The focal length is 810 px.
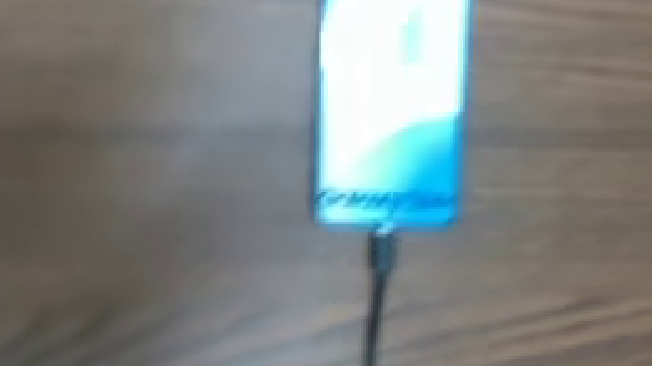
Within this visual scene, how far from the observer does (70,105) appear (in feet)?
1.283

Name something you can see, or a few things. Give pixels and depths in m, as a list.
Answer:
- phone [394,68]: 0.411 m

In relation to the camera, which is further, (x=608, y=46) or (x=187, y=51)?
(x=608, y=46)

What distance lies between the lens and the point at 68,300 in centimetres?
40.1

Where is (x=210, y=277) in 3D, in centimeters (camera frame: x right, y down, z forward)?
(-5.8, 4.6, 41.2)

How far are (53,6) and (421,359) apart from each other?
0.259m

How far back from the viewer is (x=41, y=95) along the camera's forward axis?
1.273 feet

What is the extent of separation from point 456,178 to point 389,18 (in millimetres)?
89

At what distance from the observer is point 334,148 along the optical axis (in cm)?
41.0

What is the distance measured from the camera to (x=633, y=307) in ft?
1.500

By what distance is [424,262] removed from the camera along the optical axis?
43.2 cm

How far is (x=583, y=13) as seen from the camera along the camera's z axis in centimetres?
43.4

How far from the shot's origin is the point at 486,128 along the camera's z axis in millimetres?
431

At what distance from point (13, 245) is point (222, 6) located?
0.505 feet

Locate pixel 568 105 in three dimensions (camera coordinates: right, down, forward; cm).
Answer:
(13.1, -4.2, 43.8)

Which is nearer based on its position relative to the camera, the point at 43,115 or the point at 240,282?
the point at 43,115

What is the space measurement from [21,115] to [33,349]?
113mm
